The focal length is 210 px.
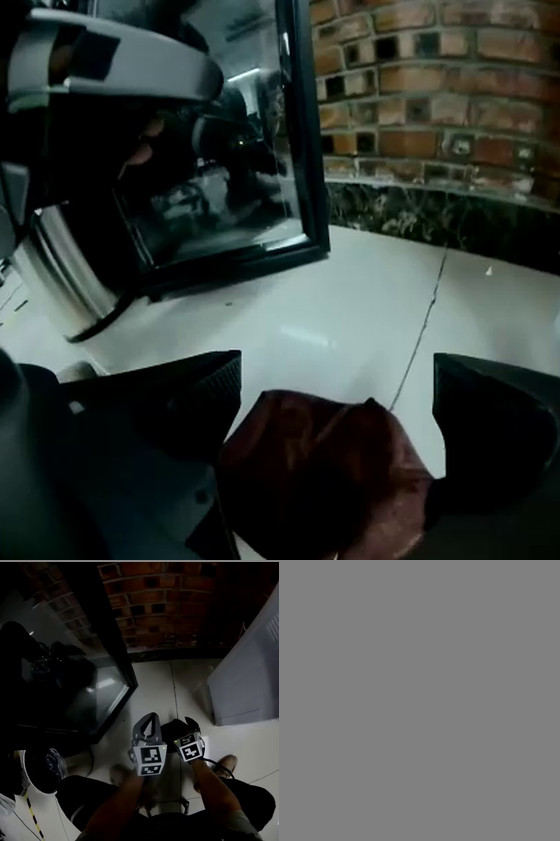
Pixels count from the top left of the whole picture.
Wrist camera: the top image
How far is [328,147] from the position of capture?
0.404 m

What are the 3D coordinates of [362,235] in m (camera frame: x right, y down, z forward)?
(0.186, -0.100, 0.436)

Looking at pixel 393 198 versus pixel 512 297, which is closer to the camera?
pixel 512 297

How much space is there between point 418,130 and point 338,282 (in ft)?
1.015

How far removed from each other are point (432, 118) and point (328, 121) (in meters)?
0.221

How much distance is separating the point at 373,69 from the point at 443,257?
38.3 cm

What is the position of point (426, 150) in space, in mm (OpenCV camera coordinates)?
(249, -230, 263)

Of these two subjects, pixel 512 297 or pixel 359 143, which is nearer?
pixel 512 297

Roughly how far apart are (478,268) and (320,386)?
1.081 feet

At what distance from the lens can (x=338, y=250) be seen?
0.407 m

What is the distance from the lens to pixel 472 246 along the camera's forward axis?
0.914 ft

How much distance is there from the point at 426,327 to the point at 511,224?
25.4 cm

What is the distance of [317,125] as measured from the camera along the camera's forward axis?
0.787 ft

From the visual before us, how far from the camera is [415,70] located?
0.628 feet

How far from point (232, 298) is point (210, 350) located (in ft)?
0.336

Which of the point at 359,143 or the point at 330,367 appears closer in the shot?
the point at 330,367

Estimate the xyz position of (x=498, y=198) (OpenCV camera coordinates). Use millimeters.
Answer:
(354, -129, 204)

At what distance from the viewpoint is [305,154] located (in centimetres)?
26.8

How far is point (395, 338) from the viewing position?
0.741ft

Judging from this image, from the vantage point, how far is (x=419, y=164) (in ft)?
0.944

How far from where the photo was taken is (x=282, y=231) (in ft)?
1.164
